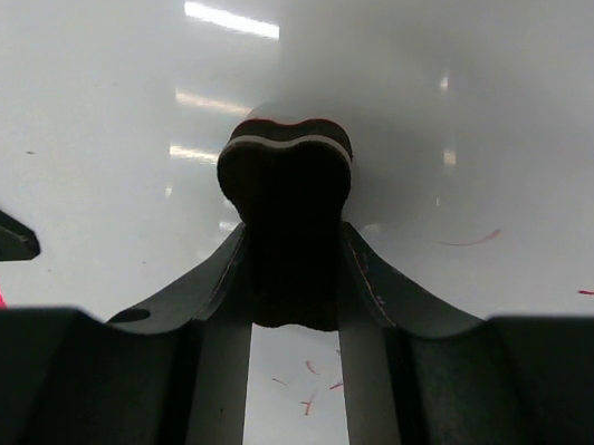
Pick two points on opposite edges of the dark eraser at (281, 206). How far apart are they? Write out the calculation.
Real size ≈ 6.5 cm
Opposite edges: (275, 325), (286, 125)
Size in the image = √((286 − 275)² + (325 − 125)²) = 200 px
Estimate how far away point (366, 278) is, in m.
0.096
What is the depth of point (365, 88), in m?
0.133
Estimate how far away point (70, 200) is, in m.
0.170
